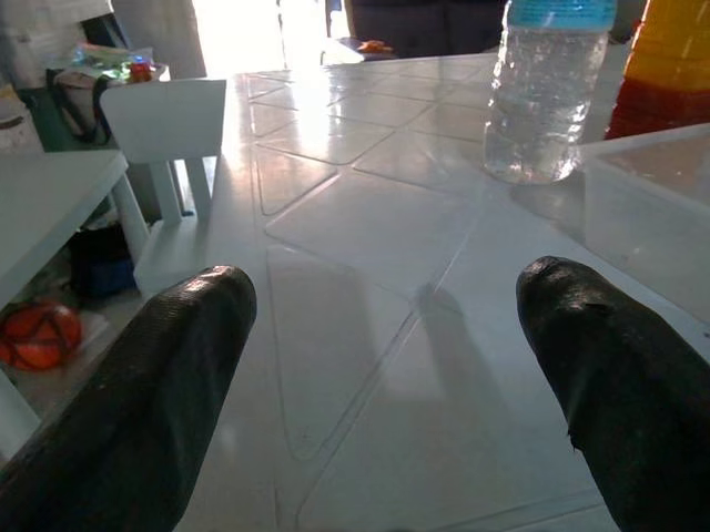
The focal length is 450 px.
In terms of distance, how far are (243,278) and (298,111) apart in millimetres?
421

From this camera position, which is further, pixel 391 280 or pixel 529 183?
pixel 529 183

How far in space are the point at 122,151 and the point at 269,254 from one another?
95.3 centimetres

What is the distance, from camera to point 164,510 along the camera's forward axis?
0.215ft

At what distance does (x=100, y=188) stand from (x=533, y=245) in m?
0.991

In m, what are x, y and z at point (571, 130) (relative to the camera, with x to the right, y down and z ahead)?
(0.138, -0.088, 0.287)

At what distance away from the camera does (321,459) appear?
0.456 feet

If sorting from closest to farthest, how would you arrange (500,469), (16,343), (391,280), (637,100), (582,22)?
(500,469) < (391,280) < (582,22) < (637,100) < (16,343)

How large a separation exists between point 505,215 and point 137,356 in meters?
0.242

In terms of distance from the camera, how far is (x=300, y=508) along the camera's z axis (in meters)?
0.127

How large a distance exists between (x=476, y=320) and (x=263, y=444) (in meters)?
0.100

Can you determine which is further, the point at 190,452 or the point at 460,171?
the point at 460,171

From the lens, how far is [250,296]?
0.105 metres

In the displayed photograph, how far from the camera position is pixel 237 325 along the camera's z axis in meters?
0.096

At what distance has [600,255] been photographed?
232 millimetres

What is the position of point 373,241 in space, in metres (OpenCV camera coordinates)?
(0.009, -0.014, 0.249)

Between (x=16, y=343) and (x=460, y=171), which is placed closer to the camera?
(x=460, y=171)

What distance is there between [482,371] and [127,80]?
1.533 m

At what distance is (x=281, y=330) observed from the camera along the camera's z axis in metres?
0.189

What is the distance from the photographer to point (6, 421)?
692 millimetres

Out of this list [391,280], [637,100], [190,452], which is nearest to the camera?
[190,452]

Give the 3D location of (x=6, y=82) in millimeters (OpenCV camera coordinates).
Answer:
(-991, -519, 1256)

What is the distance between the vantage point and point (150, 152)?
3.362 feet
